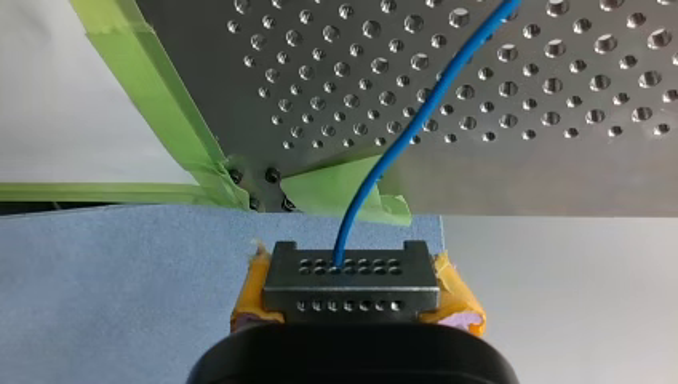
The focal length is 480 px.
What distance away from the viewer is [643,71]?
217mm

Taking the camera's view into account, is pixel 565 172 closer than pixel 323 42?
No

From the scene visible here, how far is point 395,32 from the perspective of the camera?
0.756ft

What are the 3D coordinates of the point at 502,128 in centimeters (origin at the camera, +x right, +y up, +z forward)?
(8.7, 4.1, 26.0)

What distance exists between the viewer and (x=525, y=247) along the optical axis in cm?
34.9

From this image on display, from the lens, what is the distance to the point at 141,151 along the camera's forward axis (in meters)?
0.354

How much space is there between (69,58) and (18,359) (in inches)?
18.51

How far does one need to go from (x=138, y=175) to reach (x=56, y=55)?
0.366 feet

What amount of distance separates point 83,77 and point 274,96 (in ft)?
0.417

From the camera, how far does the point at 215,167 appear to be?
0.344 meters

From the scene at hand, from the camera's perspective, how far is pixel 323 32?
0.781 feet

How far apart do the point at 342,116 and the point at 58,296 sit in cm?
40.2

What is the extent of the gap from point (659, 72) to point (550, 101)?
0.046 m

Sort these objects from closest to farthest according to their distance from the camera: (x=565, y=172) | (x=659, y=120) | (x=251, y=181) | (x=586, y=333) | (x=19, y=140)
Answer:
(x=659, y=120)
(x=565, y=172)
(x=251, y=181)
(x=19, y=140)
(x=586, y=333)

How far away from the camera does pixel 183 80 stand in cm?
28.6

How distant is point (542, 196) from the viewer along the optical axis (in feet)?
0.963

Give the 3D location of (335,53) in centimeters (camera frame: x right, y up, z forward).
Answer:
(-0.3, 7.8, 24.7)

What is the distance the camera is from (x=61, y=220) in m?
0.445

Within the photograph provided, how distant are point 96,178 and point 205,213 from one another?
0.091 metres

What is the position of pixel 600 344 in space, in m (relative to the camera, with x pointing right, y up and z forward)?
(0.230, -0.123, 0.429)

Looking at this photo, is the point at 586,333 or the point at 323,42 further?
the point at 586,333

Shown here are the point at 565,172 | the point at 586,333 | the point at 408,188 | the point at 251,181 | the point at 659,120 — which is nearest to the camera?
the point at 659,120

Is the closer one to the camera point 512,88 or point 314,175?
point 512,88
